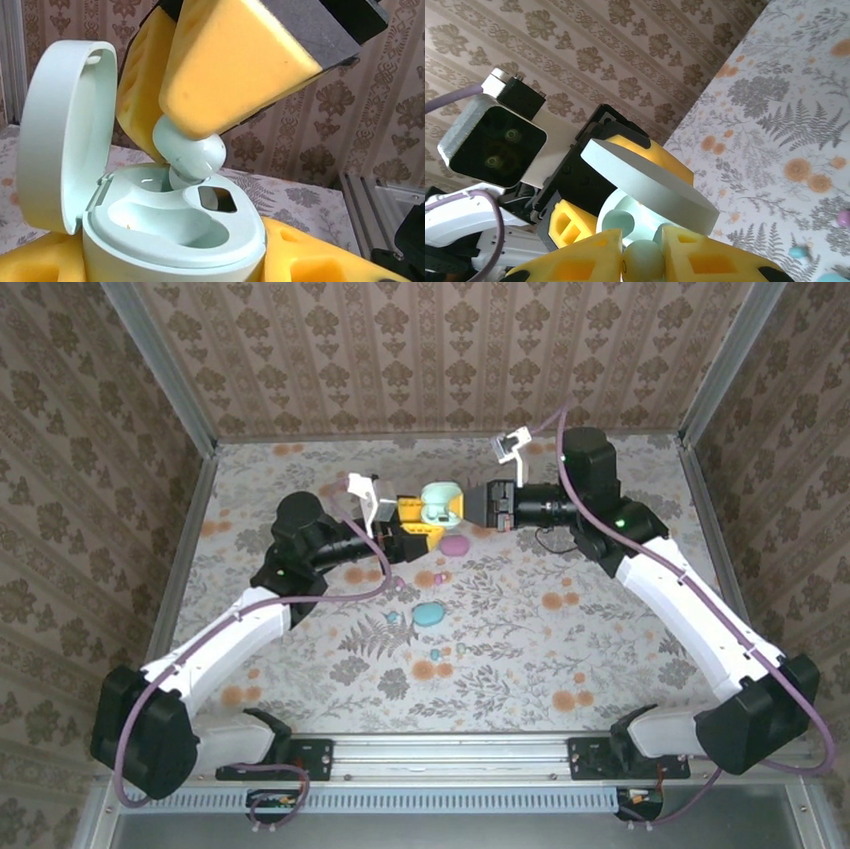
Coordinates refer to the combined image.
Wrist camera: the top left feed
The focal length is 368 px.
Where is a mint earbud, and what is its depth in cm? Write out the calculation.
Pixel: (190, 154)
Edge pixels: (162, 157), (215, 135)
Apparent size = √((215 − 162)² + (157 − 135)²) = 57 px
Real size ≈ 1.6 cm
Distance = focal length × real size ÷ apparent size = 368 × 1.6 ÷ 57 = 10.3 cm
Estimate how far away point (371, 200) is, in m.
0.659
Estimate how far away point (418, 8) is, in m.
0.594
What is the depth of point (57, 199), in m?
0.069
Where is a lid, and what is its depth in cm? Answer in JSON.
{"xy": [63, 135], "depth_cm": 6.7}
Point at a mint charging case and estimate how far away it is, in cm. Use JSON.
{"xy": [172, 248], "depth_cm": 7.0}
